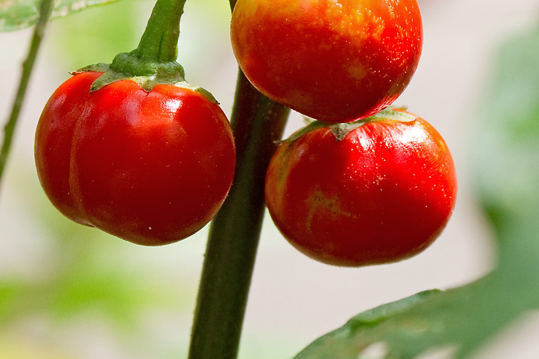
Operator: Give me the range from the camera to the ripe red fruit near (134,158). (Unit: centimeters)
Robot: Approximately 22.4 centimeters.
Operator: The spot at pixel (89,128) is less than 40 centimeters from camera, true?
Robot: Yes
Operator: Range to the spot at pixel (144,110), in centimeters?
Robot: Around 22.5 centimeters.
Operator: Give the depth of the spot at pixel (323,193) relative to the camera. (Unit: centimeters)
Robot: About 22.4 centimeters.
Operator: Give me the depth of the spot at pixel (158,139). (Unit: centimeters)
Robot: Roughly 22.2 centimeters from the viewpoint.
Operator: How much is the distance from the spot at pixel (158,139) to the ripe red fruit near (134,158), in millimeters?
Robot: Approximately 4 millimeters.
